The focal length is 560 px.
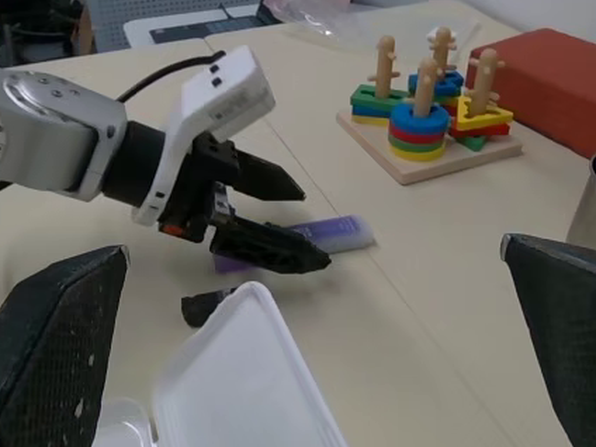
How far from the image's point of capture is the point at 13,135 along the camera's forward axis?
27.4cm

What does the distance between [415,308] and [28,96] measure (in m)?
0.273

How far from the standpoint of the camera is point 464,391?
0.332 meters

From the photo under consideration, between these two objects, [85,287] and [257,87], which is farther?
[257,87]

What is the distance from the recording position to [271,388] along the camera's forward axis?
236 mm

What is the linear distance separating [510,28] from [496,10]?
0.062m

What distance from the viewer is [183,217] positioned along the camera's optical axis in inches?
13.03

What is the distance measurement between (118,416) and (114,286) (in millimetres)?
242

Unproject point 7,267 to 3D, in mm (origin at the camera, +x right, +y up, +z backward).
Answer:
(-210, -33, -388)

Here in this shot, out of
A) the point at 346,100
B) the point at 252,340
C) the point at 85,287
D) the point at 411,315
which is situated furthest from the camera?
the point at 346,100

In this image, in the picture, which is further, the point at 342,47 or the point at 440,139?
the point at 342,47

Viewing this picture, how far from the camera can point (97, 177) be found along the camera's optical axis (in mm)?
308

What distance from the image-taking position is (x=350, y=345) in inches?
13.86

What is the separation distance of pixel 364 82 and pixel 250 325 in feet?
1.516

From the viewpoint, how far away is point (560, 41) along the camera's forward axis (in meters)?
0.623

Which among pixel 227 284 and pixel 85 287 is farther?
pixel 227 284

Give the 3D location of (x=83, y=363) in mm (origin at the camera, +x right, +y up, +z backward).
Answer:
(-31, -20, -79)

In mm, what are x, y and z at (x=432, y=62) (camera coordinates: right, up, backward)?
(113, 135, -464)

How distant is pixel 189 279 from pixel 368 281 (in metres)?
0.127

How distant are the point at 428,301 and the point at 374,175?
15.0 centimetres

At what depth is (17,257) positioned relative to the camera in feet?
1.296

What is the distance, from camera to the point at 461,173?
501 mm

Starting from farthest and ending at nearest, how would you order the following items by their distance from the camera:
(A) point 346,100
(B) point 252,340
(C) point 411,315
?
1. (A) point 346,100
2. (C) point 411,315
3. (B) point 252,340
